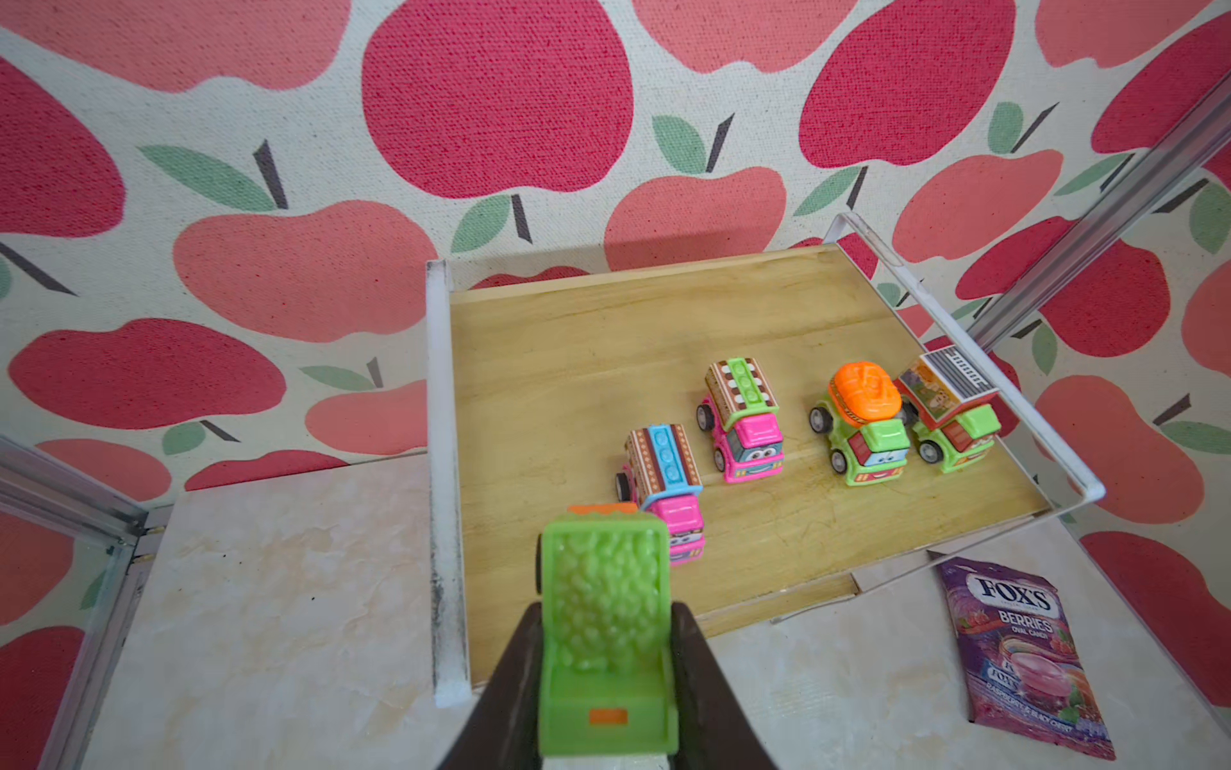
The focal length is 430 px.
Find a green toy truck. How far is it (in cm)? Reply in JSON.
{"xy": [604, 565], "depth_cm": 8.5}
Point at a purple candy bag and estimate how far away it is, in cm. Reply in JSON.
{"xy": [1028, 685], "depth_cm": 44.0}
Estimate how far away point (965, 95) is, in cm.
38.7
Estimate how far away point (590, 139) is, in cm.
33.6
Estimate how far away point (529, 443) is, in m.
0.216
